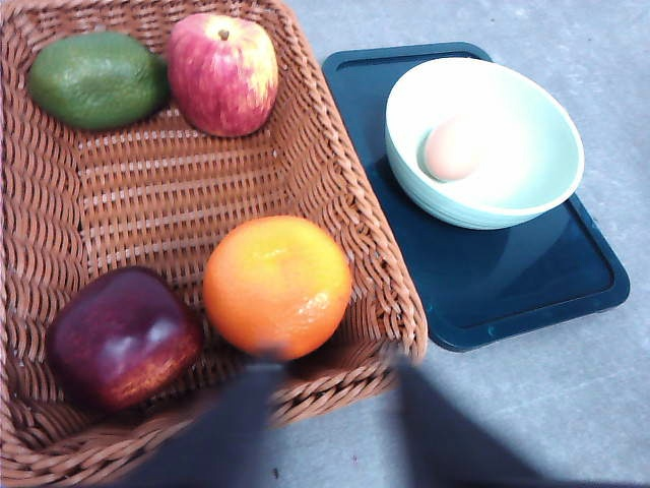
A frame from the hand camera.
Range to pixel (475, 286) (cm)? ~31.4 cm
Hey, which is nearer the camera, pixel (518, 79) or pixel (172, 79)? pixel (172, 79)
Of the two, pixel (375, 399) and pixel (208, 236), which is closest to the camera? pixel (375, 399)
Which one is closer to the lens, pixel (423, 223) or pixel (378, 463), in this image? pixel (378, 463)
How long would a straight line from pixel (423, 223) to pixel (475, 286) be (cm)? ~5.8 cm
